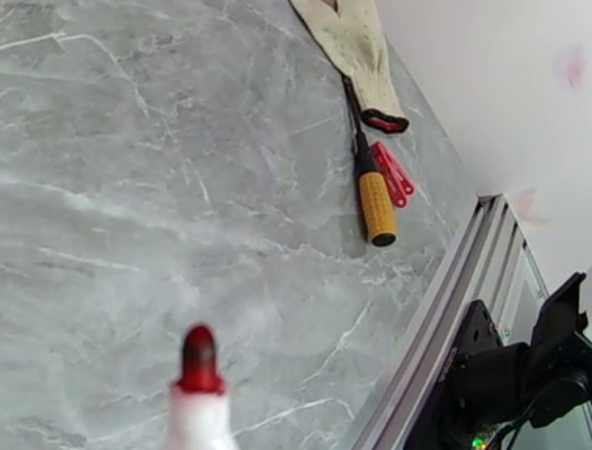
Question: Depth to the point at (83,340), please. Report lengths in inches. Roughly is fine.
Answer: 9

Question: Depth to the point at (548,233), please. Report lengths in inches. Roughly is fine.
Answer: 26

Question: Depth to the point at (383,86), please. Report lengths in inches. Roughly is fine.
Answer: 19

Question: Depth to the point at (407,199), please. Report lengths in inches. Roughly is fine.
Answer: 19

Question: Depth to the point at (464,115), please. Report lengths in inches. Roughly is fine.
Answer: 25

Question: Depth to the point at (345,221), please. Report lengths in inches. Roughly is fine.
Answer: 16

